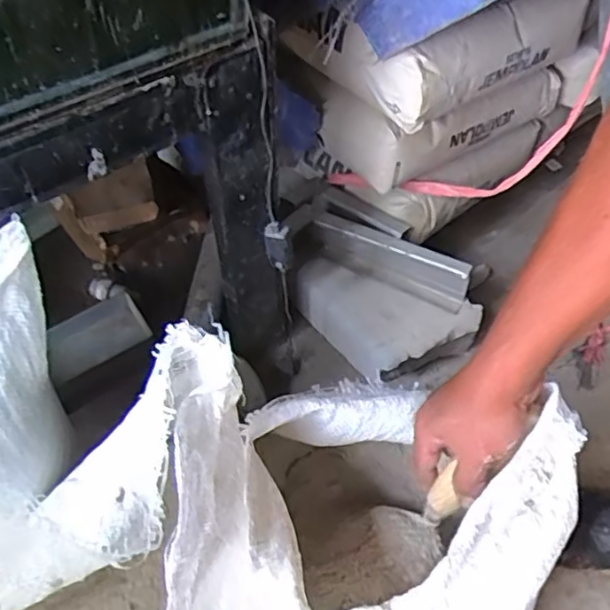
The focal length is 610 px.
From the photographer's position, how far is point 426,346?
906 mm

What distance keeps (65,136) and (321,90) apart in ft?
1.55

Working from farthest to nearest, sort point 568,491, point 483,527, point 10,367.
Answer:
point 10,367
point 568,491
point 483,527

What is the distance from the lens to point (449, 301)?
0.96 m

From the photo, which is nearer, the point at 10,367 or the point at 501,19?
the point at 10,367

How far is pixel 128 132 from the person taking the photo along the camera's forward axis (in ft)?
1.89

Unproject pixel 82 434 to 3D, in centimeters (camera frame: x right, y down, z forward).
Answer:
(-33.9, 19.6, 92.1)

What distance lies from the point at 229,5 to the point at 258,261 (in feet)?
1.15

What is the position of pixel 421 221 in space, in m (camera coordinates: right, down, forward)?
(0.189, -0.135, 0.980)

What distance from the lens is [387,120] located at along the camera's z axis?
850 millimetres

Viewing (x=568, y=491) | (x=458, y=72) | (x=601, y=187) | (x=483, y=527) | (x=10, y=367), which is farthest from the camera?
(x=458, y=72)

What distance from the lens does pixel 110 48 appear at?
0.52m

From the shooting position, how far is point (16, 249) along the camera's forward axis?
47.6cm

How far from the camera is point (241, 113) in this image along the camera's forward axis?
0.65 meters

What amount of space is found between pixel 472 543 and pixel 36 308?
40.1 centimetres

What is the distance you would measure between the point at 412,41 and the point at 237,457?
52.8 centimetres

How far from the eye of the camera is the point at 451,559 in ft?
1.31

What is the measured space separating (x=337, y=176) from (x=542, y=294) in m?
0.67

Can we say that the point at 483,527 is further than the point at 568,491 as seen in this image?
No

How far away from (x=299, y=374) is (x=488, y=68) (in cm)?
54.3

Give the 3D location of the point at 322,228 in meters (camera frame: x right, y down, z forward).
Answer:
(0.028, -0.125, 0.985)

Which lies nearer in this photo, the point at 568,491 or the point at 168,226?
the point at 568,491

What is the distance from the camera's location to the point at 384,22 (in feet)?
2.38
